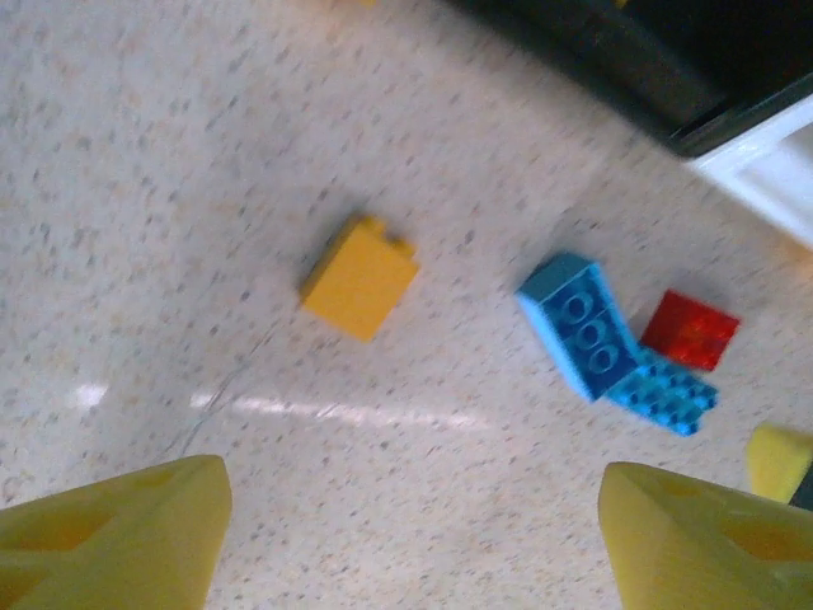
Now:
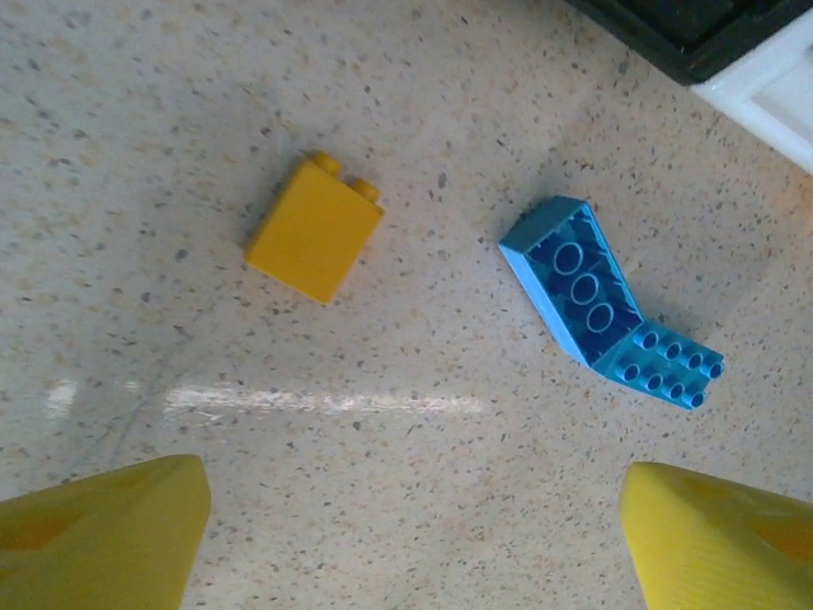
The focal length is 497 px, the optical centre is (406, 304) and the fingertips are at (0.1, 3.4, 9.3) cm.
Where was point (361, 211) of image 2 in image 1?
[399, 263]
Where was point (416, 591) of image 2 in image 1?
[427, 597]
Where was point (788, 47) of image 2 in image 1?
[768, 136]
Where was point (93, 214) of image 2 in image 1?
[178, 260]
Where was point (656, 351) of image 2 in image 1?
[656, 381]
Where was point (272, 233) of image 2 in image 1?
[323, 280]
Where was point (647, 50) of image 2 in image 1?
[652, 129]
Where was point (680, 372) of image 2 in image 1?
[677, 402]
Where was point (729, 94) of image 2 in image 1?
[720, 168]
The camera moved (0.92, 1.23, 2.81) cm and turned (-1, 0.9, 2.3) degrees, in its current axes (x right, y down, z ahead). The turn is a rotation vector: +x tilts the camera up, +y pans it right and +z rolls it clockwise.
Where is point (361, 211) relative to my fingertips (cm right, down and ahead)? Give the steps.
In image 1: (399, 263)
Lens distortion: small
Corrected for the turn = (399, 263) rotated by (1, -0.9, -2.3) degrees = (389, 255)
Shift in y = 255 - 211 = 44 px
Pixels from centre = 255 - 304 = -49 px
Depth = (focal length · move down - pixels from centre · move ahead) / shift = (497 · 1.23 - (-49) · 2.81) / 44 = (611.31 - (-137.69)) / 44 = 749 / 44 = 17.0 cm
Right of the camera = (x - centre x) · depth / focal length = (361 - 406) · 17.0 / 497 = -1.5 cm
Down from the camera = (y - centre y) · depth / focal length = (211 - 304) · 17.0 / 497 = -3.2 cm
Offset = (right, down, depth) - fingertips = (-1.5, -3.2, 17.0) - (0.1, 3.4, 9.3) = (-1.6, -6.6, 7.7) cm
Would the fingertips close on that exact spot? no
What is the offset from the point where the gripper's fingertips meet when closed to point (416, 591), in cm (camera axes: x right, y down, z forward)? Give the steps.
In image 1: (427, 597)
Lens distortion: small, but there's too little parallax to triangulate reliably
Estimated depth ≈ 25.2 cm
Right of the camera = (x - centre x) · depth / focal length = (416 - 406) · 25.2 / 497 = 0.5 cm
Down from the camera = (y - centre y) · depth / focal length = (591 - 304) · 25.2 / 497 = 14.6 cm
Offset = (right, down, depth) - fingertips = (0.5, 14.6, 25.2) - (0.1, 3.4, 9.3) = (0.4, 11.2, 15.9) cm
Would the fingertips close on that exact spot? no
